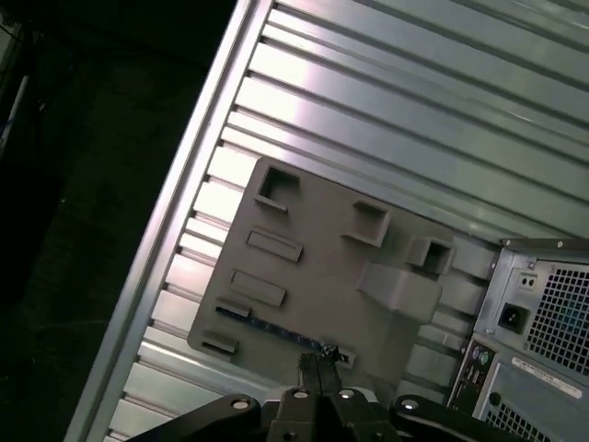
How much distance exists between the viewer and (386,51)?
0.388 meters

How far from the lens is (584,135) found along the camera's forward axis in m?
0.389

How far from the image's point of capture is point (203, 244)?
378 millimetres

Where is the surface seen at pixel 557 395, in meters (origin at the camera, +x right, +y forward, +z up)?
(0.182, 0.249, -0.117)

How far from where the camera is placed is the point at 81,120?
3.904 feet

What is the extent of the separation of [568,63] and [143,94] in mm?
1155

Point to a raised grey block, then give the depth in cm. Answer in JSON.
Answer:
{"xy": [400, 293], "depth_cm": 23.5}

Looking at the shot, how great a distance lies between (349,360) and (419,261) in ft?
0.377

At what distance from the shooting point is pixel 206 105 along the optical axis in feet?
1.254

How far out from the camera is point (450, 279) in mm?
381

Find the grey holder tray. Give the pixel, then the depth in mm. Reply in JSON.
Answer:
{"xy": [313, 250], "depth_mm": 372}

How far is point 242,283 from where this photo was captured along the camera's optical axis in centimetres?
36.0

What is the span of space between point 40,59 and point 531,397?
4.967ft

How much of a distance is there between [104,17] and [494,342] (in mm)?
1435

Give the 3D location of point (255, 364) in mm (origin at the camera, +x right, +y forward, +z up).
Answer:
(-38, 367, -139)

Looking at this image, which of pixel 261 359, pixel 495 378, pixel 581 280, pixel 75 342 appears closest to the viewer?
pixel 581 280

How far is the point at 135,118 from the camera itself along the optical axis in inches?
46.80

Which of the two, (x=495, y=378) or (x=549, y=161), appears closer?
(x=495, y=378)
